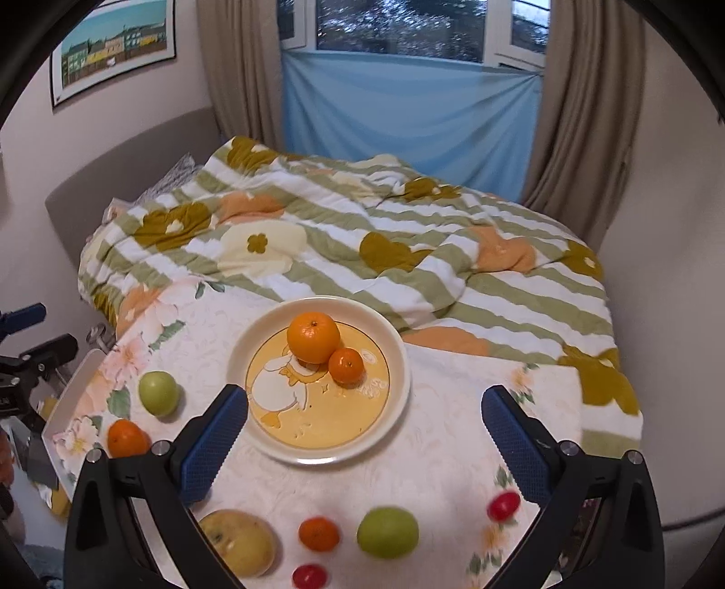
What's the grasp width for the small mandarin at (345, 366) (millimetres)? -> 38 millimetres
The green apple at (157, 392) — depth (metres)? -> 0.239 metres
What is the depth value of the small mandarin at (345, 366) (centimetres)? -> 28.0 centimetres
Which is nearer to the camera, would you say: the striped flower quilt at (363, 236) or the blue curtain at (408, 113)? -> the striped flower quilt
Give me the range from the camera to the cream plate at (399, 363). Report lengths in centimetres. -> 29.3 centimetres
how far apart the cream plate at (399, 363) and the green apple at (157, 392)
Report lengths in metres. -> 0.277 metres
